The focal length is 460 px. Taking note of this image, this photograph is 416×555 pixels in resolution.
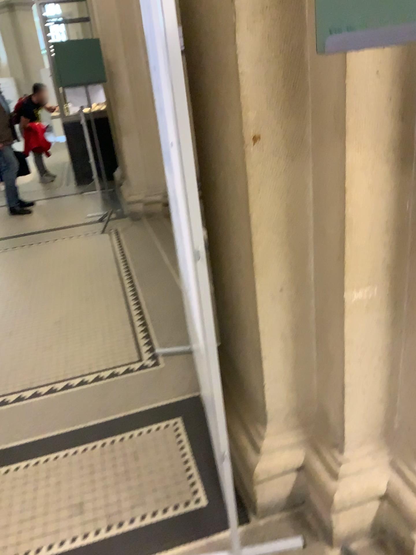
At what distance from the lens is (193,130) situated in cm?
157

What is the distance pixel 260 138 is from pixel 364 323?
57cm

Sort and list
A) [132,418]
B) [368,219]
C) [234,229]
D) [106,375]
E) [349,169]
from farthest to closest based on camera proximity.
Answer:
[106,375] → [132,418] → [234,229] → [368,219] → [349,169]

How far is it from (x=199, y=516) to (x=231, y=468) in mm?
207

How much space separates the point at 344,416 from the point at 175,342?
4.76 feet

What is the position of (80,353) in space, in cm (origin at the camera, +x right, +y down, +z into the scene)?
(-75, 45, 271)

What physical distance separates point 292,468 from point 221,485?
0.25 meters

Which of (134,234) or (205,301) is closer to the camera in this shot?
(205,301)

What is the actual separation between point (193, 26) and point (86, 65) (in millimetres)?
3414

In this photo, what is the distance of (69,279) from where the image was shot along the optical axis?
3756mm

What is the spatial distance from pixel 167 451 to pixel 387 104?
1533 millimetres

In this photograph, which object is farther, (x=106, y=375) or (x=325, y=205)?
(x=106, y=375)

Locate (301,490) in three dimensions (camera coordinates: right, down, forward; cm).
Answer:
(32, 74, 159)

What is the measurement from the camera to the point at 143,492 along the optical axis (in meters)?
1.75

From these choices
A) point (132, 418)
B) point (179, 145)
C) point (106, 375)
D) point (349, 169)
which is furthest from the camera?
point (106, 375)

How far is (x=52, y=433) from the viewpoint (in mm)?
2105

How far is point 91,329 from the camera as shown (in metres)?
2.95

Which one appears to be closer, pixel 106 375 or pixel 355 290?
pixel 355 290

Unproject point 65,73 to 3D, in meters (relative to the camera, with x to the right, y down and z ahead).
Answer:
(-1.38, -1.94, 4.43)

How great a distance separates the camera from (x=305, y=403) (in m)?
1.56

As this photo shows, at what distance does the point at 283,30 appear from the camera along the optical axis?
3.64 feet

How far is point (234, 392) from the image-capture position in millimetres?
1817

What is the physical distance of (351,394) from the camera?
1354 mm
